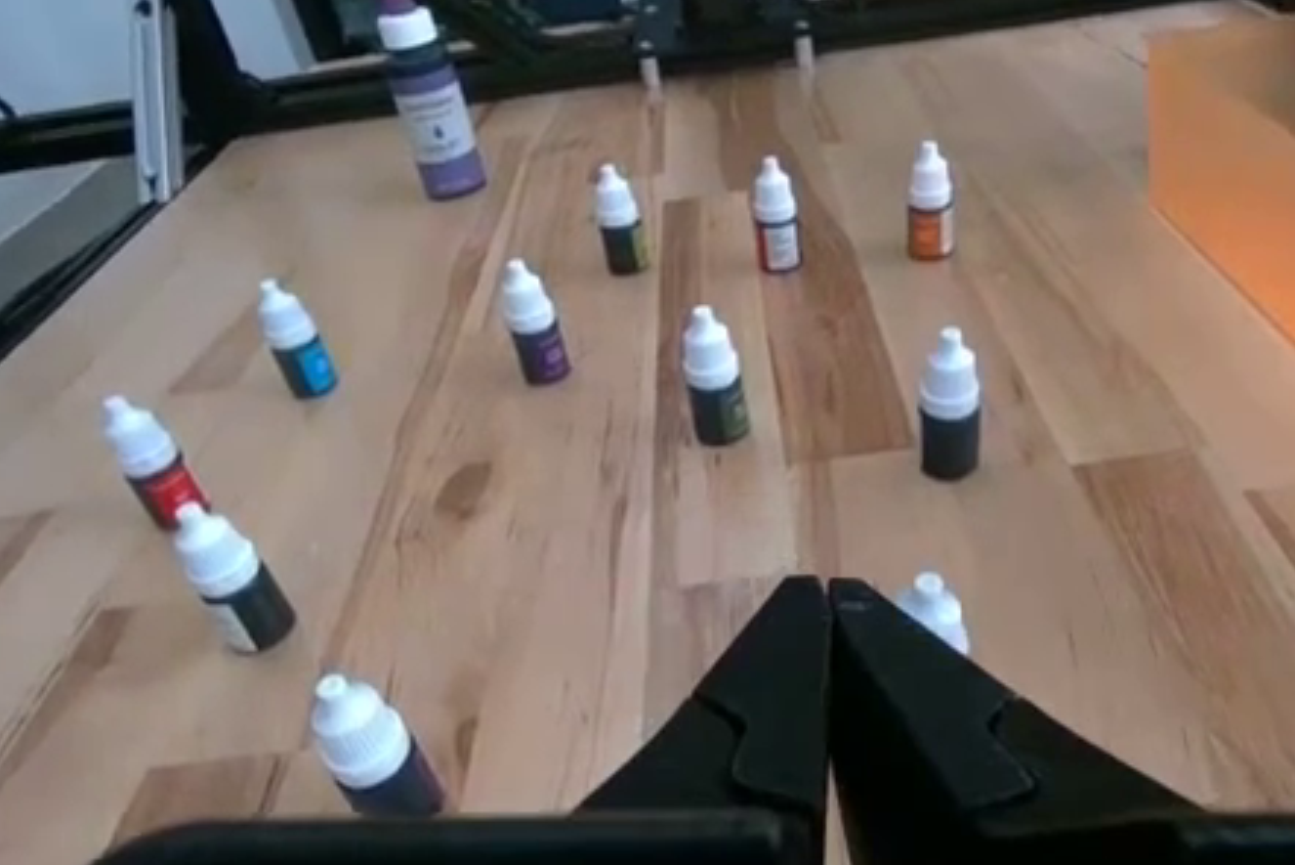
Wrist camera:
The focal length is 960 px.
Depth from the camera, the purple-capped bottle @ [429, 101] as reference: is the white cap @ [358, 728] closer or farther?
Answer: Closer.
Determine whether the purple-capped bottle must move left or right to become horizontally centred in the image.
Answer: Right.
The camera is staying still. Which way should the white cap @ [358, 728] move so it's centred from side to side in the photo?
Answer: Right.
